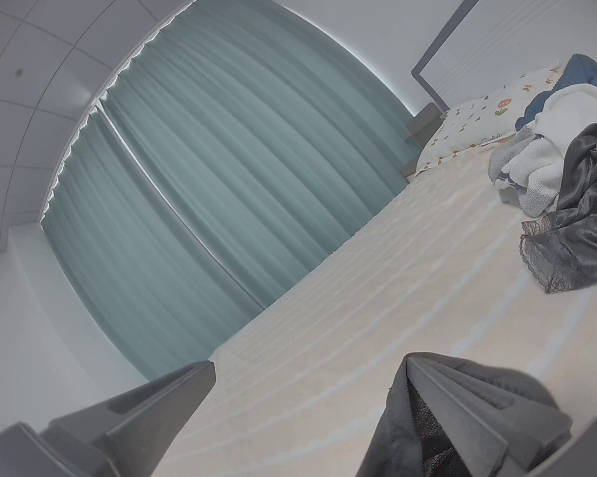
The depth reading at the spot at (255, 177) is 136 centimetres.
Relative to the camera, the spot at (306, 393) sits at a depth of 28 centimetres.
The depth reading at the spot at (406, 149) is 134 centimetres.
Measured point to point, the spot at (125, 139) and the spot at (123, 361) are 213 centimetres apart.
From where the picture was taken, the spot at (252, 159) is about 135 centimetres away.
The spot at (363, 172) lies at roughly 133 centimetres from the camera.
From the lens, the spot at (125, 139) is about 137 centimetres away.
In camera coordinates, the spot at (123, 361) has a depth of 155 centimetres.
